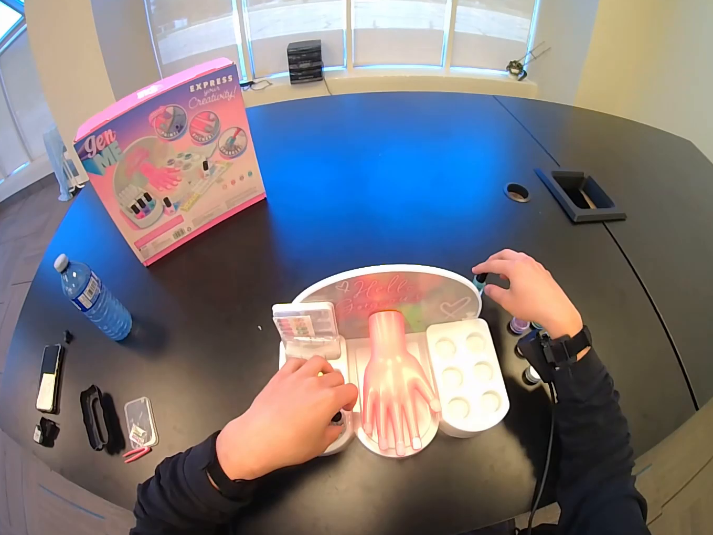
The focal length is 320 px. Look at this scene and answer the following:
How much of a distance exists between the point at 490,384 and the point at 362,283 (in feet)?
0.70

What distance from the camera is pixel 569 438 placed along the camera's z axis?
0.950 ft

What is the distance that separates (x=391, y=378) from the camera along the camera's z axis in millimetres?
360

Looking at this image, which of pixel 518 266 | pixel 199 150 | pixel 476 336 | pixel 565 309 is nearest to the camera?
pixel 565 309

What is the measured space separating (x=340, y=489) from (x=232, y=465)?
18.8cm

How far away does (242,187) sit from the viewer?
61.0 cm

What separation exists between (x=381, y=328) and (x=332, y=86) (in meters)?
2.34

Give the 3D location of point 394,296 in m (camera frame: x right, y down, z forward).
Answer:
(0.043, 0.033, 0.362)

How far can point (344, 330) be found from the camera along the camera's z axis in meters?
0.45

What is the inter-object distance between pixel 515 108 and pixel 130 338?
132.8cm

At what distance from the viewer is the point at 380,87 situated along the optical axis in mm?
2231

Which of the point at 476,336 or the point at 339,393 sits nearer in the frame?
the point at 339,393

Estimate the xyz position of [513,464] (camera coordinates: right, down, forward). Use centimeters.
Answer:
(20.0, 26.3, 33.2)

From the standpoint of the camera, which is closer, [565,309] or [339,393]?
[339,393]

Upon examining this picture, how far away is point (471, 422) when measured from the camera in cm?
34.4

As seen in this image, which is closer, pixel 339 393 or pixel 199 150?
pixel 339 393

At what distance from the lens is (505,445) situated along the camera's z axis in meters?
0.35

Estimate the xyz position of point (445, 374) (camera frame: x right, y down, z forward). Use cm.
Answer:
(11.1, 13.7, 38.5)

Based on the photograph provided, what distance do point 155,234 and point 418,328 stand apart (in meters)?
0.51

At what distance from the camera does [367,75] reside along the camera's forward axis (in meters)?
2.26

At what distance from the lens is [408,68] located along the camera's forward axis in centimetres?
231.9

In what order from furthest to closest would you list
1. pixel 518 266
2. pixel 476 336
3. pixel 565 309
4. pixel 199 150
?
pixel 199 150
pixel 476 336
pixel 518 266
pixel 565 309

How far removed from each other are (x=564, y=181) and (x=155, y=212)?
3.248ft
